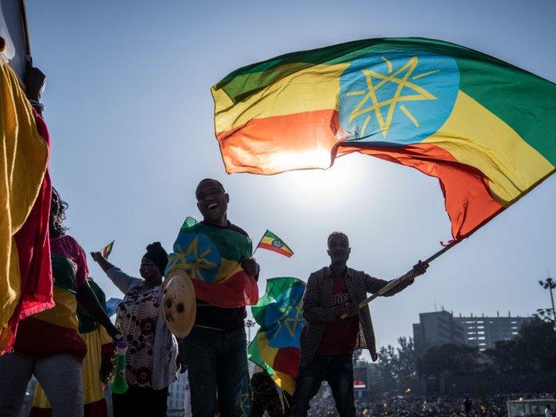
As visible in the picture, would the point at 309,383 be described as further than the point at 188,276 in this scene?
Yes

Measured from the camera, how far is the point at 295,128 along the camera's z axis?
472 centimetres

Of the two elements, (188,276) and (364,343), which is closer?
(188,276)

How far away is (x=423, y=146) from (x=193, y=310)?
242 centimetres

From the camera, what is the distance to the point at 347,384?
4.94 metres

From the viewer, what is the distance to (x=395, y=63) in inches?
176

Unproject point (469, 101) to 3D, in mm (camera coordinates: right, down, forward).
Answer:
(1669, -927, 4267)

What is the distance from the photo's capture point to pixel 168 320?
13.9 feet

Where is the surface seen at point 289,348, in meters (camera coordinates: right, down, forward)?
(0.19, 2.33, 8.31)

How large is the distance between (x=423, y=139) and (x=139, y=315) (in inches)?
127

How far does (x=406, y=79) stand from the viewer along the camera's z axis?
14.5ft

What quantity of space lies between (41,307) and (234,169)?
283cm

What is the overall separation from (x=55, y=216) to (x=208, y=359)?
1.59m

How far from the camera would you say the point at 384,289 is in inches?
187

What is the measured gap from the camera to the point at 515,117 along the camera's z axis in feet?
13.3

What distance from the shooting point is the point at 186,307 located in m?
4.08

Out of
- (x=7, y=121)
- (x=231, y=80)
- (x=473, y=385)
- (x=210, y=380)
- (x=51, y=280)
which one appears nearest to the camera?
(x=7, y=121)

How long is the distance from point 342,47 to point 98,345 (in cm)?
438

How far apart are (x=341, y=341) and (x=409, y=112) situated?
2.39 meters

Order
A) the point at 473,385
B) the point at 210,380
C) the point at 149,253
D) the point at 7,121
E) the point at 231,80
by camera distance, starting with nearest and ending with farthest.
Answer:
the point at 7,121 < the point at 210,380 < the point at 231,80 < the point at 149,253 < the point at 473,385

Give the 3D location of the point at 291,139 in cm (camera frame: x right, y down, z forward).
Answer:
(13, -65, 474)

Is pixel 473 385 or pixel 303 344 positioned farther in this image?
pixel 473 385

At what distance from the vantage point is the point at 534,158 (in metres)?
3.91
